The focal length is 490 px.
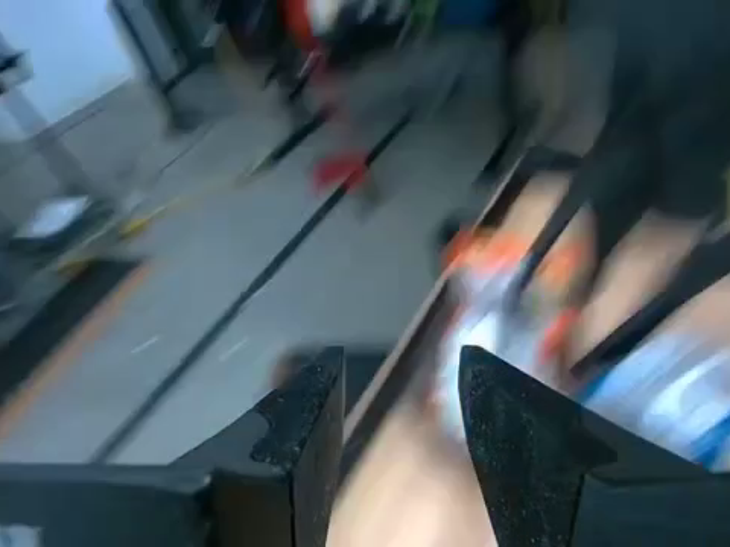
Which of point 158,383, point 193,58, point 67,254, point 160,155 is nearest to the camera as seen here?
point 158,383

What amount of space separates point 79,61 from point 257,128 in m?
1.779

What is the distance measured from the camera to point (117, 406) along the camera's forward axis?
1.778 meters

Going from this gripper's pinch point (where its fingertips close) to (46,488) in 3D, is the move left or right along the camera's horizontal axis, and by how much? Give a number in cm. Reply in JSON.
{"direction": "left", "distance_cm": 3.1}

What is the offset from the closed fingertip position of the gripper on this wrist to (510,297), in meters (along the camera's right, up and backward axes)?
(0.131, -0.002, -0.364)

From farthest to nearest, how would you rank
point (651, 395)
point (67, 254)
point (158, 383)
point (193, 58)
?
point (193, 58) > point (67, 254) > point (158, 383) > point (651, 395)

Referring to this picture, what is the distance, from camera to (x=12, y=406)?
190.0 centimetres

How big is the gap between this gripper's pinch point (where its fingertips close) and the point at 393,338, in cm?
165.8

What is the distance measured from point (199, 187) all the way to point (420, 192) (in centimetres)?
136.3

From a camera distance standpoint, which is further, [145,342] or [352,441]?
[145,342]

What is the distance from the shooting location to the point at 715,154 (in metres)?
0.193

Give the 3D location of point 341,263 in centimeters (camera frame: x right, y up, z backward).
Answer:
(-10.3, 4.2, -213.2)

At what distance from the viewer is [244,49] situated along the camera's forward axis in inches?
92.61

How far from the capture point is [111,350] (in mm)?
2028

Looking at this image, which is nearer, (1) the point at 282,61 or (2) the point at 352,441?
(2) the point at 352,441

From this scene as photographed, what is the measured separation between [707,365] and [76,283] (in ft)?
8.850

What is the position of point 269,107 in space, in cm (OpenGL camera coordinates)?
(-70.5, 123.3, -363.6)

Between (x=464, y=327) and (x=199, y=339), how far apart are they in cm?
168.3

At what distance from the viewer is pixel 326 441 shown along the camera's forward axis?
7.9cm

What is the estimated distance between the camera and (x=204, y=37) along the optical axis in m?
3.853

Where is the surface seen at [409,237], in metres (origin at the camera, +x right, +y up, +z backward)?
(0.195, 0.155, -2.156)

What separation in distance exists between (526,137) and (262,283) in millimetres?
1552

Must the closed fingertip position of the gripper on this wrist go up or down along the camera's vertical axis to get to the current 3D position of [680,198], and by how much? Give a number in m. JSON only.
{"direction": "up", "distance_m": 0.050}

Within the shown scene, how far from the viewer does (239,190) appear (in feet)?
9.236

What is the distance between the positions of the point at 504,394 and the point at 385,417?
462 millimetres

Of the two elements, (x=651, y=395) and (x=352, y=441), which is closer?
(x=651, y=395)

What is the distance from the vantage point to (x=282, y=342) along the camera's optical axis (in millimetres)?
1848
